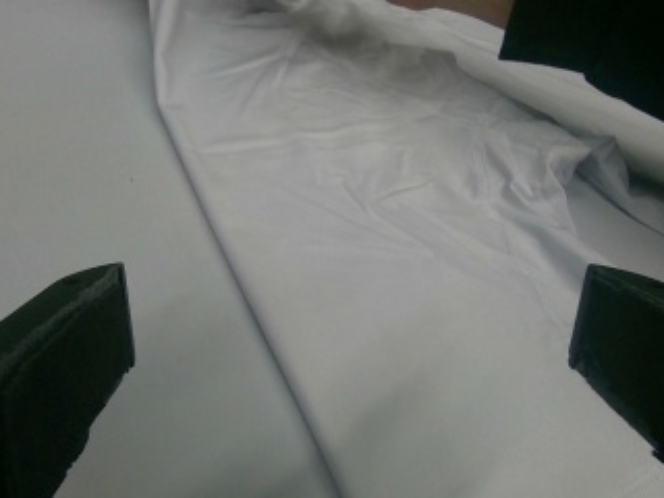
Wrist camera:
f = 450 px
### Measure the spot at pixel (496, 86) to the spot at pixel (480, 202), straight line. I need it in inches. Number only.
6.1

### So is the spot at pixel (237, 48) further from the camera than 5 inches, would you say? Yes or no?
Yes.

### For this image, determine the depth of the spot at pixel (480, 202). I need it in inches. Number only.
10.0

### If I'm looking through this camera, how far away is the spot at pixel (372, 81), in inches? Number only.
12.4

